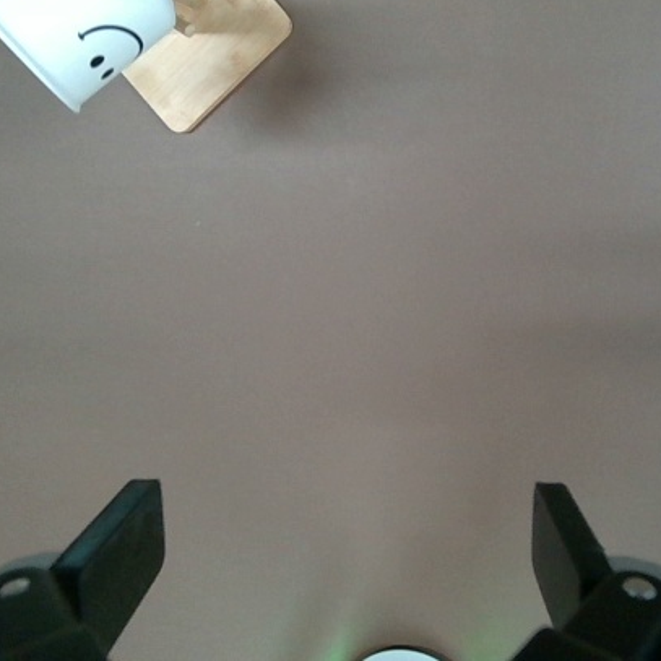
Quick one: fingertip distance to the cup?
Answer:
about 30.4 cm
